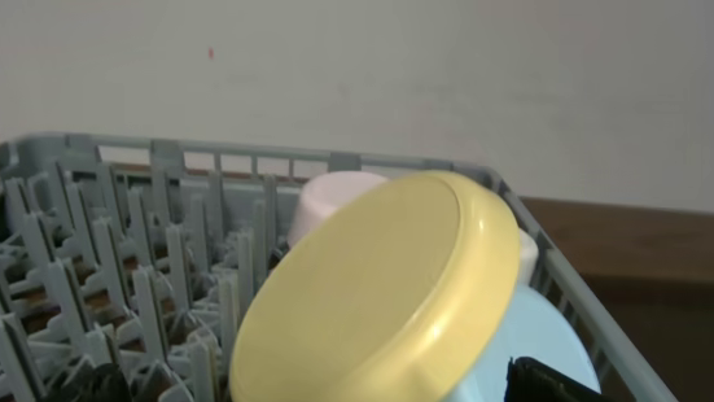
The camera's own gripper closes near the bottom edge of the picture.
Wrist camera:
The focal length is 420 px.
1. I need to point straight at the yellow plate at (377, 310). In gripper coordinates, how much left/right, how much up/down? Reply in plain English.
Aligning the claw with the yellow plate at (377, 310) in gripper coordinates takes 0.029m right and 0.038m down.
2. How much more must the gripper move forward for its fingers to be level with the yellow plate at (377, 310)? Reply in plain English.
Measured along the approach axis, the fingertips are short of the yellow plate at (377, 310) by 0.080m.
